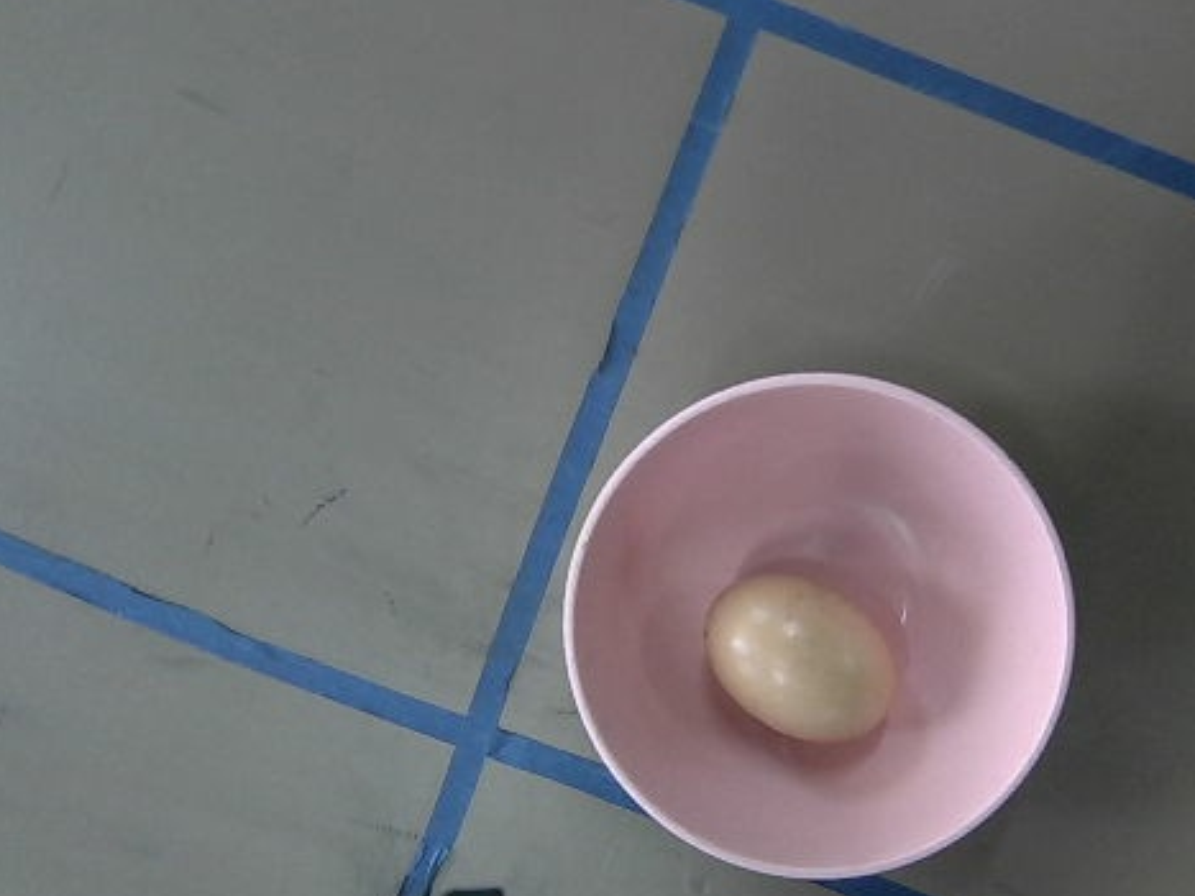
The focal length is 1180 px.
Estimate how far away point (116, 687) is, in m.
0.378
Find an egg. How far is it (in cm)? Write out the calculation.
Pixel: (794, 651)
Endpoints: (729, 588), (871, 729)
Size in the image = √((871 - 729)² + (729 - 588)²) = 200 px
Actual size ≈ 5.7 cm
Depth = focal length · actual size / size in the image = 1180 · 5.7 / 200 = 33.6 cm
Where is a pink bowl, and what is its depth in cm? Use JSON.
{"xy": [855, 485], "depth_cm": 35.3}
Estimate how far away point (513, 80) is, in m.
0.359
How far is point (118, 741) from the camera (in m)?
0.379
